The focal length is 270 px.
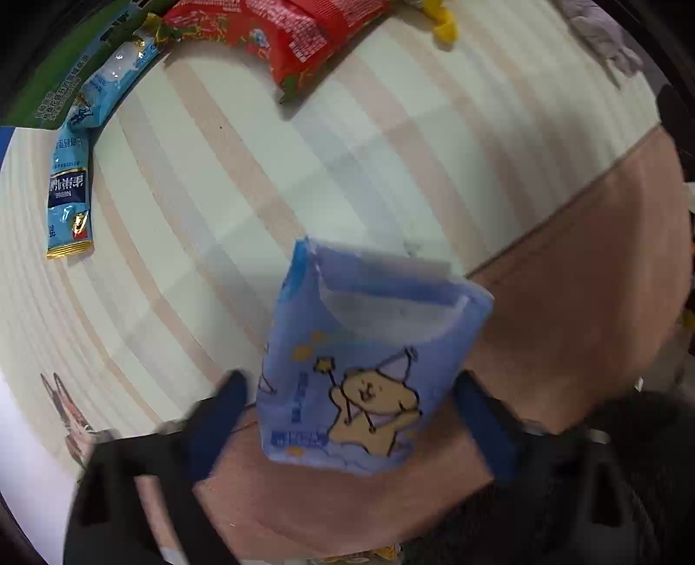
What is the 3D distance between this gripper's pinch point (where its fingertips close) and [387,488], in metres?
0.09

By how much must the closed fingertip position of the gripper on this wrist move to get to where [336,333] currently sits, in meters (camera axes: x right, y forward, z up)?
(-0.004, -0.049, 0.023)

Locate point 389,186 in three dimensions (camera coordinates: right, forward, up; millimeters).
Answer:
(14, 88, 38)

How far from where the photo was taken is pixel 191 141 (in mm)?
81

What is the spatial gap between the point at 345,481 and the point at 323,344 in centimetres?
10.4

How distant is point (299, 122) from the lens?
0.266 feet

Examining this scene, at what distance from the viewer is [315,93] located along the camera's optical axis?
78 millimetres

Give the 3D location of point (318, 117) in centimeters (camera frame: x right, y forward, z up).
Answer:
(-1.1, 8.1, 6.4)

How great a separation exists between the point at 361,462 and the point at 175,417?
0.356ft

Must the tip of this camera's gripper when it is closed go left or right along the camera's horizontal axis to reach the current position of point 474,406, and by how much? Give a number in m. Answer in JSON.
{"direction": "right", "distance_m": 0.047}

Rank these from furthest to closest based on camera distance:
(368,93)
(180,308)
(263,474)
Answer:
1. (263,474)
2. (180,308)
3. (368,93)

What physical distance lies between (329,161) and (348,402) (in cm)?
8.4

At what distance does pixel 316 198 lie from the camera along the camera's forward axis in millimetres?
89

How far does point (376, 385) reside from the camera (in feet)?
0.28

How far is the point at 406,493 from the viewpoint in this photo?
133 millimetres

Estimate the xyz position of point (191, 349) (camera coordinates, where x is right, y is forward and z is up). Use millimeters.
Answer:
(-73, 106, -25)

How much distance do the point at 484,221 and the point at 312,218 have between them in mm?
65

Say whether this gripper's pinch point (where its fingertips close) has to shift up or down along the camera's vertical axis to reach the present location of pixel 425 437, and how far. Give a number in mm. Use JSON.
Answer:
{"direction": "down", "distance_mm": 38}

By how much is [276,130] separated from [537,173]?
0.11 metres

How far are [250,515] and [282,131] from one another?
0.818 ft

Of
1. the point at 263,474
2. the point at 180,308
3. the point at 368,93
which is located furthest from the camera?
the point at 263,474

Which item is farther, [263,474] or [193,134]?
[263,474]

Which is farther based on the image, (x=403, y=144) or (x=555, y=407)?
(x=555, y=407)

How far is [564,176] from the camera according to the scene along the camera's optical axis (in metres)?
0.08

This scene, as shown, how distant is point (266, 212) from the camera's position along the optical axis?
0.09 metres

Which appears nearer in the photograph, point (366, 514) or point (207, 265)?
point (207, 265)

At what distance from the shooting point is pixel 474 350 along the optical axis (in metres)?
0.11
